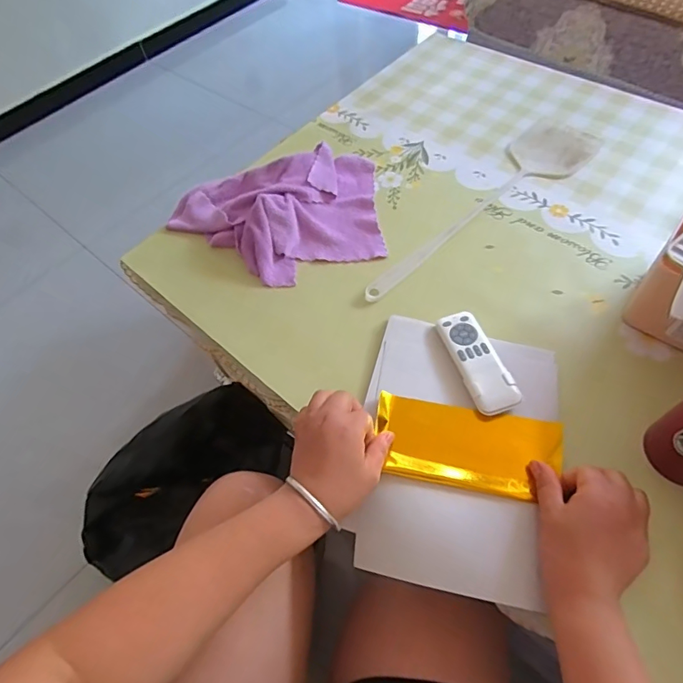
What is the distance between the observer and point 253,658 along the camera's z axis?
17.05 inches

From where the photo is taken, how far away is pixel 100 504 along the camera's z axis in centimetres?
80.5

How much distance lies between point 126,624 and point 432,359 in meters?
0.362

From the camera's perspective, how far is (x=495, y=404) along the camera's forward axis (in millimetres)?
469

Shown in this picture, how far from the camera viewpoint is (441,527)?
415mm

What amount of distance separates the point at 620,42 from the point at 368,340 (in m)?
1.076

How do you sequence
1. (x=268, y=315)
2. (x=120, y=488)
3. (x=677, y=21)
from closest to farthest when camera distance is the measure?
(x=268, y=315), (x=120, y=488), (x=677, y=21)

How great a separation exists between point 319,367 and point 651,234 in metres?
0.468

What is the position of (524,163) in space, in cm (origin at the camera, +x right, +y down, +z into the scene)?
(27.8, -27.0, 69.2)

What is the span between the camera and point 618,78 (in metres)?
1.104

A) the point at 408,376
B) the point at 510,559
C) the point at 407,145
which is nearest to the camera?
the point at 510,559

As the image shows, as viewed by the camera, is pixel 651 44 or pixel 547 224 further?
pixel 651 44

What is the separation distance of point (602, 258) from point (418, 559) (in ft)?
1.448

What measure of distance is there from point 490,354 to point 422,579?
23.7 cm

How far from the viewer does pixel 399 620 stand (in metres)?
0.469

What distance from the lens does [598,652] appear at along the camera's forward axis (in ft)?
1.050

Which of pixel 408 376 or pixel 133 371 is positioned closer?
pixel 408 376

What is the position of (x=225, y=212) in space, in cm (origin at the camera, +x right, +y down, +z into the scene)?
(-16.7, -18.6, 65.9)

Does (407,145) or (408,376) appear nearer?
(408,376)

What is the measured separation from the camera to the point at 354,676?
46.0 cm

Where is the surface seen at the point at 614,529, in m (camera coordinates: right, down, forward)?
(0.213, 0.147, 0.357)

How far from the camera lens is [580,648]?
1.069 ft

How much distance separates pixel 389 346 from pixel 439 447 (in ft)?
0.414
